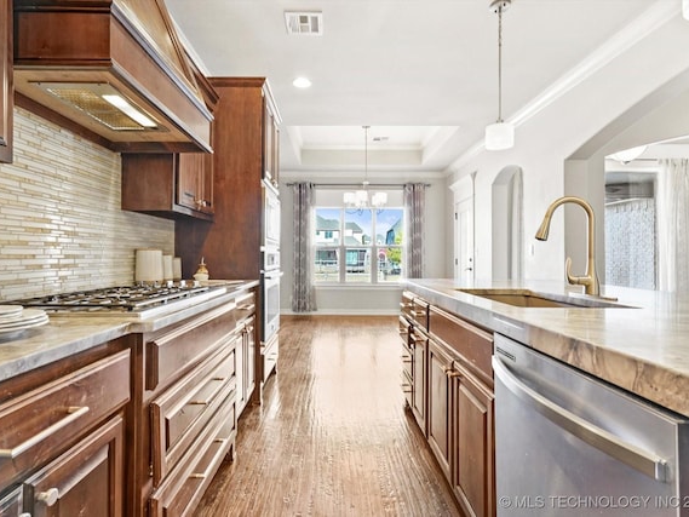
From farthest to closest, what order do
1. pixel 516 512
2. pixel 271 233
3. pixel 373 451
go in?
pixel 271 233 → pixel 373 451 → pixel 516 512

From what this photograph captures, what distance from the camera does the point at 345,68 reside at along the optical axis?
11.8 ft

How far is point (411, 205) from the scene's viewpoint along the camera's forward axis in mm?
7888

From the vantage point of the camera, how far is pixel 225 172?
3.13 meters

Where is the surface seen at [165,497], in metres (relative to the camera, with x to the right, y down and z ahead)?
(-0.58, 0.77, 1.32)

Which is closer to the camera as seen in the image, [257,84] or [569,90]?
[257,84]

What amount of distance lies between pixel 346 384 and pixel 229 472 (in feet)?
5.41

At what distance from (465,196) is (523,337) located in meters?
6.09

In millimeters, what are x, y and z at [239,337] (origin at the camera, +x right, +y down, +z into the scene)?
(-645, 480, 2506)

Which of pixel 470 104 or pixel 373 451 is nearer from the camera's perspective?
pixel 373 451

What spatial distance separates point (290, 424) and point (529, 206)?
355cm

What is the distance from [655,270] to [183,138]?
6.19m

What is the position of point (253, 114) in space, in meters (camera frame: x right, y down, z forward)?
(-0.70, -1.11, 3.16)

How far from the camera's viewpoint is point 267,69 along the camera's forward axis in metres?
3.60

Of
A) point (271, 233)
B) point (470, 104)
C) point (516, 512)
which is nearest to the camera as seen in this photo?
point (516, 512)

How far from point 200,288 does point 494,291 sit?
1.56 m

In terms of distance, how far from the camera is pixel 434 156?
274 inches

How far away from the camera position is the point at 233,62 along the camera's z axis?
3456 millimetres

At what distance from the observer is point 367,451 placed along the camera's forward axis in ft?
7.77

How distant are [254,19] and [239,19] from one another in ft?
0.35

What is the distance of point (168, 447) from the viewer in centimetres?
135

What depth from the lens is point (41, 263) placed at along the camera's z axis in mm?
1712

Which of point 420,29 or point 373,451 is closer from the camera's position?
point 373,451
